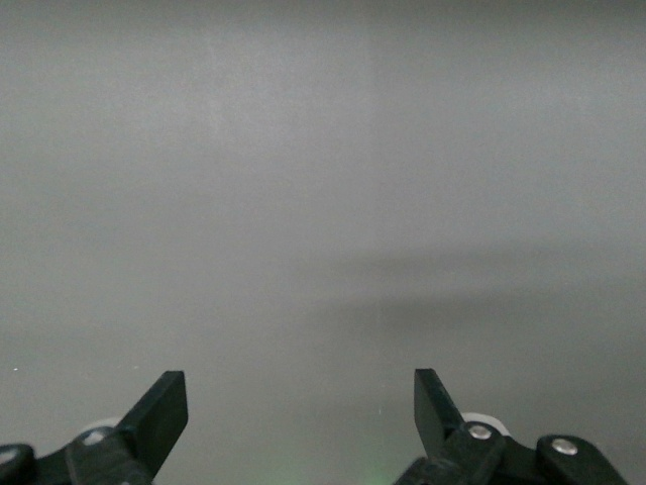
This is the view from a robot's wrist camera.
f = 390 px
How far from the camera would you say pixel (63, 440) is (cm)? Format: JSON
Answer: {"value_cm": 63.3}
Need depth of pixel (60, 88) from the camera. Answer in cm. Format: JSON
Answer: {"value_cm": 52.0}
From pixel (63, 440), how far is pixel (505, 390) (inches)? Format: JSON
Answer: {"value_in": 28.3}
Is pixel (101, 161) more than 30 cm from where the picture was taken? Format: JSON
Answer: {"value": true}
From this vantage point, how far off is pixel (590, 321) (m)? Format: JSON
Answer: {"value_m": 0.594}
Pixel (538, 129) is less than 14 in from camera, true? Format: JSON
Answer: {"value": false}
